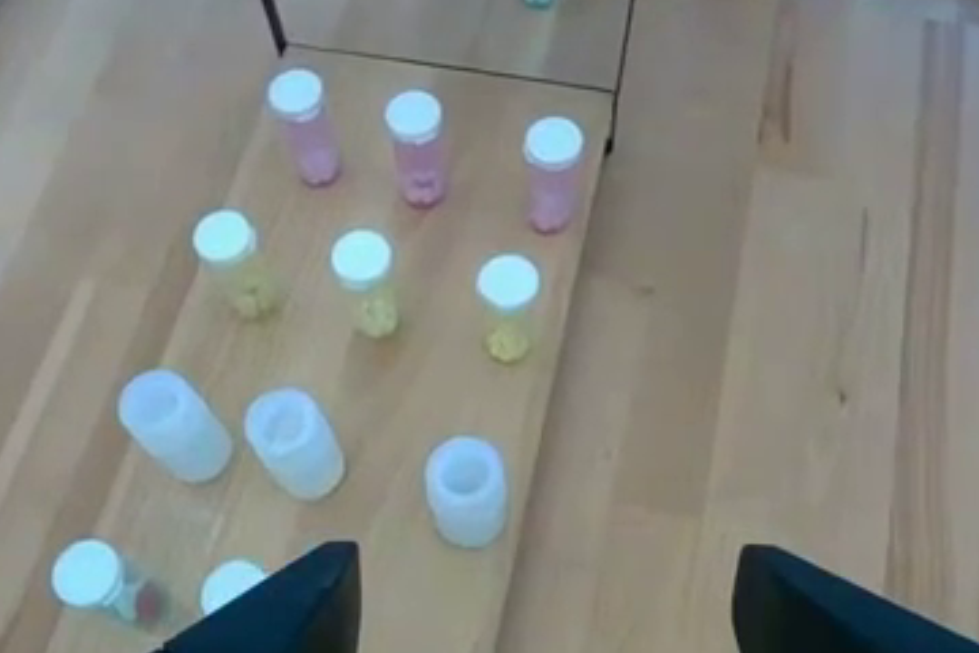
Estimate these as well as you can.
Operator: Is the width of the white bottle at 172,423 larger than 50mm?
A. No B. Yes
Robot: A.
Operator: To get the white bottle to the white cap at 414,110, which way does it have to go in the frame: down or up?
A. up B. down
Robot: A.
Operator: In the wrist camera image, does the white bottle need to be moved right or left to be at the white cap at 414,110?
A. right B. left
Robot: A.
